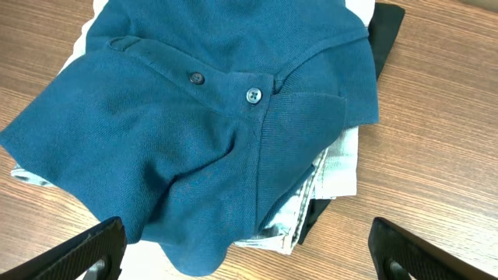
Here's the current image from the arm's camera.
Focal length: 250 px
The gripper's vertical error to the blue polo shirt at [195, 133], expressed in its own frame, is 0.2 centimeters up.
With respect to the gripper tips, the lateral displacement of the black garment at [385, 31] is 13.2 centimeters right.
The black garment at [385, 31] has a depth from the camera of 24.2 centimeters.
In this image, the depth of the blue polo shirt at [195, 133] is roughly 17.0 centimeters.
Taken left-right from the claw, the blue polo shirt at [195, 133] is located 3.6 centimeters left.
